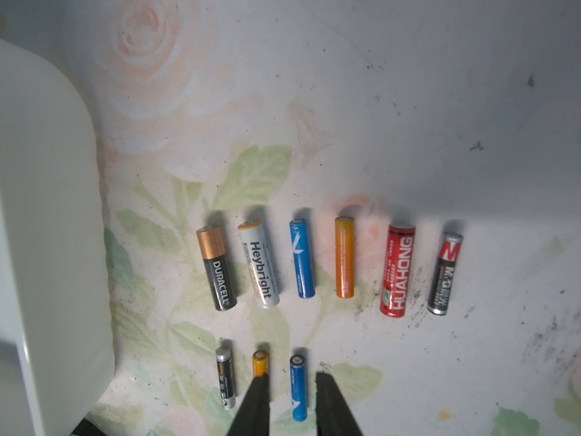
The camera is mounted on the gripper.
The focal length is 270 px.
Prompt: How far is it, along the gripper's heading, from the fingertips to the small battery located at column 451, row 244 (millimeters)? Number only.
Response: 59

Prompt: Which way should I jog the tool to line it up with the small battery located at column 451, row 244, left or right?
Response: right

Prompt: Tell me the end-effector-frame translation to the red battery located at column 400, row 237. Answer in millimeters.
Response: 59 to the right, 23 up, 60 forward

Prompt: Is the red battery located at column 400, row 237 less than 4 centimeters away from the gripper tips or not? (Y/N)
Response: N

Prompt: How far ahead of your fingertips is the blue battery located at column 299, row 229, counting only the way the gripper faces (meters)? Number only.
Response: 0.071

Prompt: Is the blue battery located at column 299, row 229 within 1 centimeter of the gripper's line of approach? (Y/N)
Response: N

